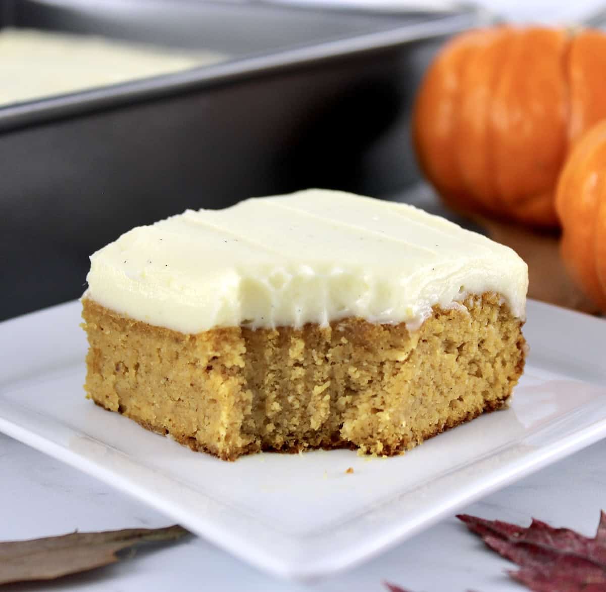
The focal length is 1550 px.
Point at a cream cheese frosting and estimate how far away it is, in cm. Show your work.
Position in the image: (300, 264)
Endpoints: (91, 270), (521, 261)
Size in pixels = √((521 - 91)² + (270 - 261)²) = 430 px
Real size ≈ 8.4 cm
Depth = focal length × real size / size in pixels = 1550 × 8.4 / 430 = 30.3 cm
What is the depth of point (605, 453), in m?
0.315
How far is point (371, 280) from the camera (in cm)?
29.3
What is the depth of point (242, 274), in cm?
29.3
